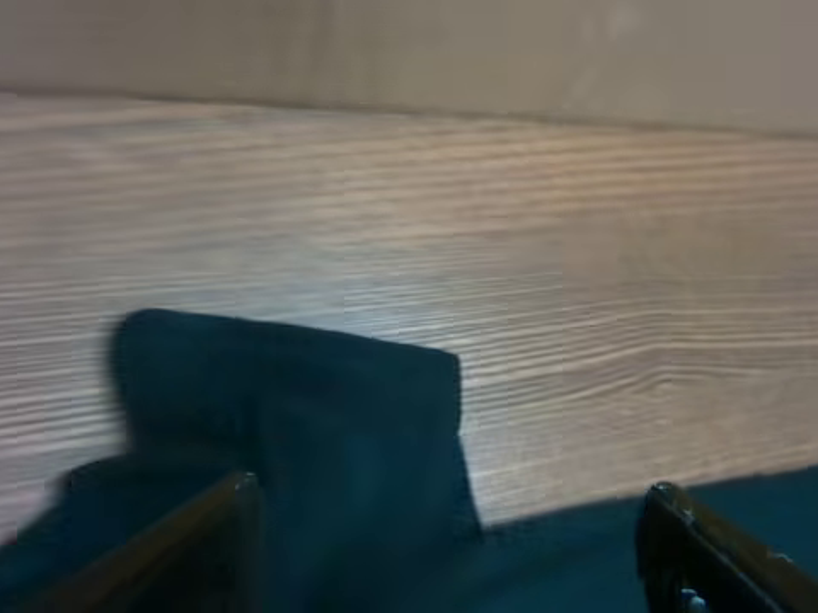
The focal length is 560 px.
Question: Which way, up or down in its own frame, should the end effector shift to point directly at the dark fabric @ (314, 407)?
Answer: Shift down.

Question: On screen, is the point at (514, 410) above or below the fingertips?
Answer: The point at (514, 410) appears above the fingertips in the picture.

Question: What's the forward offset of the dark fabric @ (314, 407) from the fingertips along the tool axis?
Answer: 12.0 centimetres more.

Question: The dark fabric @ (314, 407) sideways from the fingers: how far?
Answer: Around 5.9 centimetres left.

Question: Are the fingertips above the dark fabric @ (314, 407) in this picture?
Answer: No.

